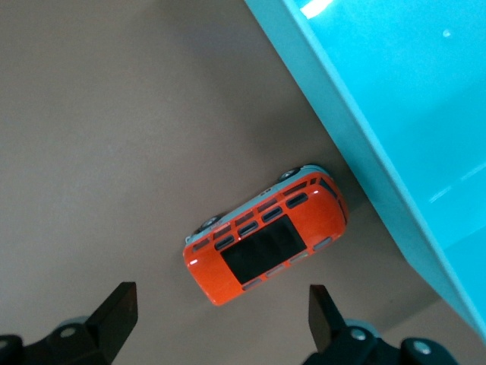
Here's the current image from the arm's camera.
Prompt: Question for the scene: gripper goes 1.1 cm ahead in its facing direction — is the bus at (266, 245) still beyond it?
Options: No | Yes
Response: Yes

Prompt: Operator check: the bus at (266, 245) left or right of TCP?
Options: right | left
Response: right

